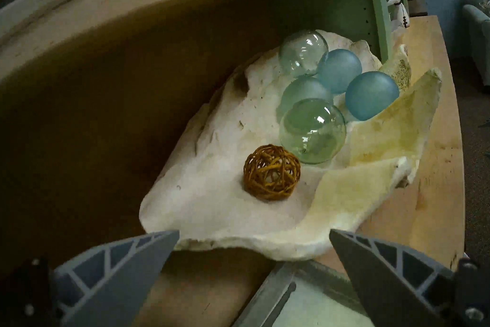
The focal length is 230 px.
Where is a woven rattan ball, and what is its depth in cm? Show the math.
Location: (271, 168)
Opposite edges: (257, 198), (283, 148)
Span in pixels = √((283 - 257)² + (198 - 148)²) = 56 px
Physical span ≈ 7.2 cm
Depth = focal length · physical span / span in pixels = 230 · 7.2 / 56 = 29.6 cm
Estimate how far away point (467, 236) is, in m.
0.890
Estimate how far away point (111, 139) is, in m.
0.350
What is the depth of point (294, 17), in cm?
60.8
